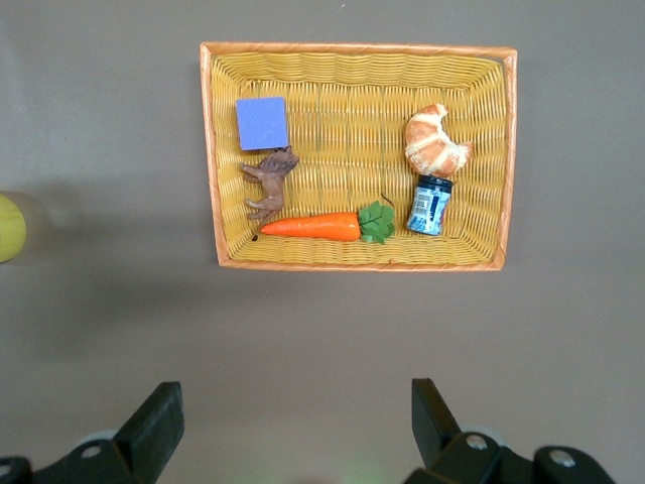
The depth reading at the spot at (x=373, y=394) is 24.8 inches.
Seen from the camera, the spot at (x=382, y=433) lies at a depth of 25.3 inches.
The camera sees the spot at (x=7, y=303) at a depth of 23.3 inches.
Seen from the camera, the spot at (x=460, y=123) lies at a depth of 21.6 inches.
